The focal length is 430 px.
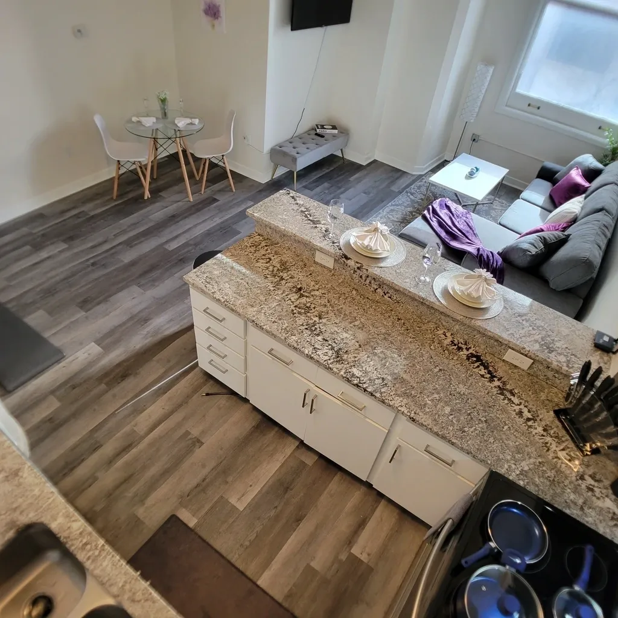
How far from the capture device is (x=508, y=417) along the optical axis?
170 cm

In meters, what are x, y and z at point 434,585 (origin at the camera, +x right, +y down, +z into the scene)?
(0.37, 0.81, 1.27)

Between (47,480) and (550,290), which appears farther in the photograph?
(550,290)

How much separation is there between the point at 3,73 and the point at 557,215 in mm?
4414

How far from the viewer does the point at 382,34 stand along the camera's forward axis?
13.7 ft

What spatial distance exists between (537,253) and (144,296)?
278 centimetres

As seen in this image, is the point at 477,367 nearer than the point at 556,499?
No

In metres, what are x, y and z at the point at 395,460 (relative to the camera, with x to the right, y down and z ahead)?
(0.38, 0.67, 1.91)

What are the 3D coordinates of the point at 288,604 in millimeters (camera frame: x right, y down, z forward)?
(-87, 1277, 1872)

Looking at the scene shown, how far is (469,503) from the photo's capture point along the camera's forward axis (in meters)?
1.54

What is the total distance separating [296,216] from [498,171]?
308 cm

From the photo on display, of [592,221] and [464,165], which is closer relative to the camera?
[592,221]

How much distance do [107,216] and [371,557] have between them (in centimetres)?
338

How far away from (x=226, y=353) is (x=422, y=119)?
3.71m

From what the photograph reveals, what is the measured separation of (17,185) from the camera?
3602 mm

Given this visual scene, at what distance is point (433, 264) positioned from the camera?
212 cm

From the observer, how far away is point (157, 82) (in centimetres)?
426

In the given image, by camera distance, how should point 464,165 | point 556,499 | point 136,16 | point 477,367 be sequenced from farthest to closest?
1. point 464,165
2. point 136,16
3. point 477,367
4. point 556,499

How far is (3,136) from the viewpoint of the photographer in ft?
11.0

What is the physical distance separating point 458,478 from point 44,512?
4.66 feet

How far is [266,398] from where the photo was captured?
2.31 meters

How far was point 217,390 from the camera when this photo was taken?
103 inches

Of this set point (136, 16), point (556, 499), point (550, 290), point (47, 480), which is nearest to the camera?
point (47, 480)
